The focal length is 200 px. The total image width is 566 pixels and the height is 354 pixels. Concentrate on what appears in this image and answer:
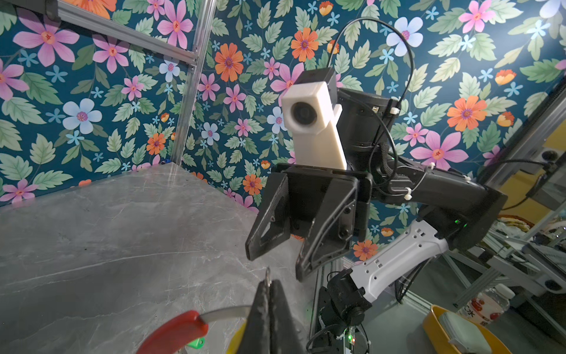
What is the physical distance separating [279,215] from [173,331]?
118mm

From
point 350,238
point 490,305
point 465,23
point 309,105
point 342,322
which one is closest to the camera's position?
point 309,105

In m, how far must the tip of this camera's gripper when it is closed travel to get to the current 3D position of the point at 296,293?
0.02

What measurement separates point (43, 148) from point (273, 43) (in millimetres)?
686

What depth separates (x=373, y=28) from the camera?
22.52 inches

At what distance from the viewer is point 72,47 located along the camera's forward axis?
1.446 feet

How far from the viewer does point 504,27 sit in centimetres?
49.2

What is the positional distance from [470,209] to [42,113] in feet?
2.89

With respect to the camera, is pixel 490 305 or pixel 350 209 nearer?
pixel 350 209

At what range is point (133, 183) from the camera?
650 mm

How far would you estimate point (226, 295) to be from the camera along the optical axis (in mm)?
467

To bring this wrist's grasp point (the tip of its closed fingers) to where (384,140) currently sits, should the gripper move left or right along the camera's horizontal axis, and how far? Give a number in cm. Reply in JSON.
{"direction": "right", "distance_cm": 14.2}

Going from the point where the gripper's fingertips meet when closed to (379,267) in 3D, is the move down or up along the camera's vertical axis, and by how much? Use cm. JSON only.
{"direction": "down", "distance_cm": 12.8}

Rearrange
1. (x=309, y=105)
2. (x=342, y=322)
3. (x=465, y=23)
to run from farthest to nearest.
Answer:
(x=465, y=23) > (x=342, y=322) > (x=309, y=105)

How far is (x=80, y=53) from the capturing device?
458mm

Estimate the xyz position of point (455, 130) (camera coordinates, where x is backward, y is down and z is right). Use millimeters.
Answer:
(-576, -132, 536)

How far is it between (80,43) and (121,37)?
0.08 meters

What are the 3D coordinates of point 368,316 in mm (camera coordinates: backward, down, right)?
(-580, 376, 284)

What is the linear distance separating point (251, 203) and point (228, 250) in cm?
30.1

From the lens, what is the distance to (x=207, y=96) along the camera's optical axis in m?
0.79

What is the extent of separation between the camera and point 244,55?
2.327 feet

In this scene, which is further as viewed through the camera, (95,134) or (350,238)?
(95,134)

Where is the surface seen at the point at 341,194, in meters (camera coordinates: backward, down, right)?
(-0.160, 0.012, 0.057)

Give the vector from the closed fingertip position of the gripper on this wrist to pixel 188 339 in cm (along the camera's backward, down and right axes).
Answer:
(-0.5, 2.5, -4.1)

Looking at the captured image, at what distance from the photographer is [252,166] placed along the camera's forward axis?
81.3 centimetres

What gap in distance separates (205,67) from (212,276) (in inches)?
27.30

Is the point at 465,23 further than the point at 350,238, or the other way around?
the point at 465,23
